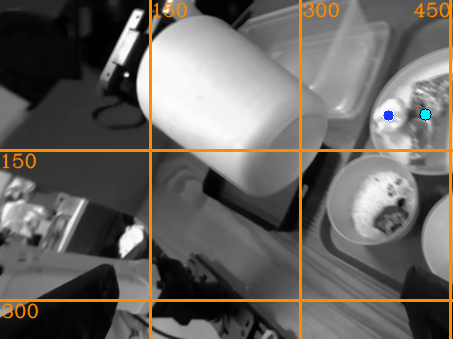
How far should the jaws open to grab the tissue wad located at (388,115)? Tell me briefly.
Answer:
5.2 centimeters or so.
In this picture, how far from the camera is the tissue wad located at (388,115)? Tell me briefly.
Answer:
Looks like 42.2 centimeters.
